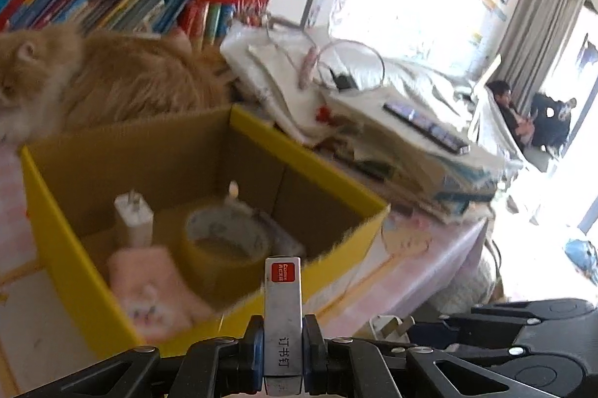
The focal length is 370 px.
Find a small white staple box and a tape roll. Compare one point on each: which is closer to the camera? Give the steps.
Small white staple box: at (283, 313), depth ≈ 13.2 cm
Tape roll: at (226, 240), depth ≈ 39.1 cm
Depths: 13.2 < 39.1
Closer: small white staple box
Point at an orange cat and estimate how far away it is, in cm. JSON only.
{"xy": [89, 78], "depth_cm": 41.4}
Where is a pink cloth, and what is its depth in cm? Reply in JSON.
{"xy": [152, 289], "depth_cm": 29.5}
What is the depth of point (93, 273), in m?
0.168
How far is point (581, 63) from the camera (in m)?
2.426
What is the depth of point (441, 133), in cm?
57.7
